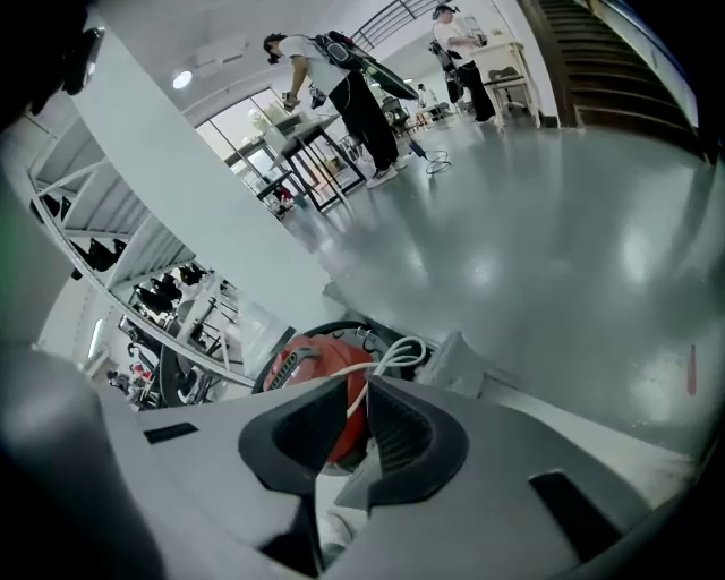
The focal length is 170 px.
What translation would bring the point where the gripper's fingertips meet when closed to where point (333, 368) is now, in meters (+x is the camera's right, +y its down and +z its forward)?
(-0.033, 0.058, 0.139)

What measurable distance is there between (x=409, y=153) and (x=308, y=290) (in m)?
1.761

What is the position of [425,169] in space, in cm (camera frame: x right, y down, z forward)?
(44.2, -85.7, 99.1)

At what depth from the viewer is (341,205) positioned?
4.800ft

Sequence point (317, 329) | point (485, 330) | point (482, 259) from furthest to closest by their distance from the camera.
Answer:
1. point (317, 329)
2. point (482, 259)
3. point (485, 330)

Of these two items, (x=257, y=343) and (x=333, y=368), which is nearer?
(x=333, y=368)

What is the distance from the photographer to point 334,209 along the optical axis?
1.520 metres

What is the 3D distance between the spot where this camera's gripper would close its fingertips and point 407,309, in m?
0.330

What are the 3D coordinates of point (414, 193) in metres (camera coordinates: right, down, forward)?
(0.286, -0.545, 0.829)

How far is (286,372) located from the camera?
24.0cm

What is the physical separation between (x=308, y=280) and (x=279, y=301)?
13.5 centimetres

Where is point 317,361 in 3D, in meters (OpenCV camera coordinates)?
(-0.069, 0.109, 0.265)

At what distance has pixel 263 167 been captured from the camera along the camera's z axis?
176.83 inches

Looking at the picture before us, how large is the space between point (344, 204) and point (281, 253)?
1102 millimetres

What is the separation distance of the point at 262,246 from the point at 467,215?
2.270ft

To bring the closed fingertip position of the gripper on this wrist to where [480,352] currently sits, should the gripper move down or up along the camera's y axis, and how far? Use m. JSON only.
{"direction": "down", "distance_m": 0.051}

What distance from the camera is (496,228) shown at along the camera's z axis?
1.327 feet

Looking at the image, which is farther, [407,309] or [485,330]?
[407,309]

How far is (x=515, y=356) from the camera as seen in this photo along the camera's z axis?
226mm

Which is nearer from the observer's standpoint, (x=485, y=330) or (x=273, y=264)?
(x=485, y=330)

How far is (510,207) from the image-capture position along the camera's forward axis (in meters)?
0.415

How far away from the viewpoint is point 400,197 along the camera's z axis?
88.1 centimetres

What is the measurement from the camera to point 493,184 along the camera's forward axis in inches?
20.74

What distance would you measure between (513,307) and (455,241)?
0.262m

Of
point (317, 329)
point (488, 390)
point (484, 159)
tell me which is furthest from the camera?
point (484, 159)

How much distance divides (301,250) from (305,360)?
0.442 meters

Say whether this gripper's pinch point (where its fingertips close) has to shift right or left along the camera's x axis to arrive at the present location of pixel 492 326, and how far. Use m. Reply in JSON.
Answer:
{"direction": "right", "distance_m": 0.256}
